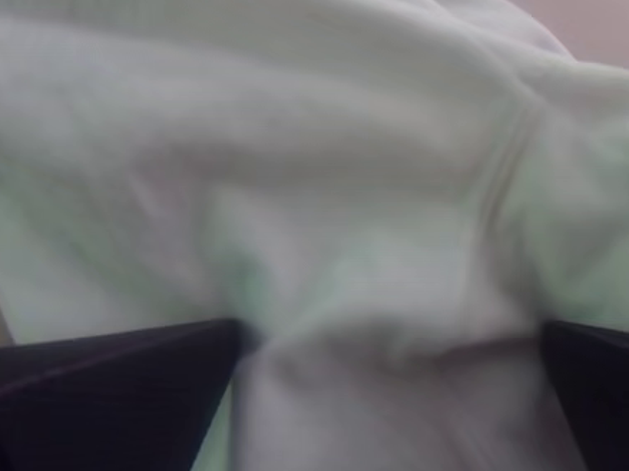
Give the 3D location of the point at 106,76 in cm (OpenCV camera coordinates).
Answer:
(-5.8, -4.2, 12.1)

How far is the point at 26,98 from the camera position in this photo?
120mm

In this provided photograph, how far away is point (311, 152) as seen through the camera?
116 mm

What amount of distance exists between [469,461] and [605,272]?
0.059m

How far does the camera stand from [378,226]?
115 millimetres

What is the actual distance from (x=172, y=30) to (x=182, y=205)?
1.98 inches

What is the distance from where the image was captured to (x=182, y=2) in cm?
12.4

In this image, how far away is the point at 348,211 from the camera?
0.382 feet

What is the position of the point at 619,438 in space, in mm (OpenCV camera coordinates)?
(51, 36, 68)

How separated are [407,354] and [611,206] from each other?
64 mm

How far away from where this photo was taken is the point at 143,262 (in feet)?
0.376

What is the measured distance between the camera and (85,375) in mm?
61

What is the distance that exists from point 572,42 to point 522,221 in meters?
0.096

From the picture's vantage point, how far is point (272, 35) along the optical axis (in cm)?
12.2

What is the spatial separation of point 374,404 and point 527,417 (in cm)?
3.8

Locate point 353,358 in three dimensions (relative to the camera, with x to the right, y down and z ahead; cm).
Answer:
(0.8, 2.8, 10.8)

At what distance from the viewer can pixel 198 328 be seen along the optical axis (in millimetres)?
96

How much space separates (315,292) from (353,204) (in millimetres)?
23
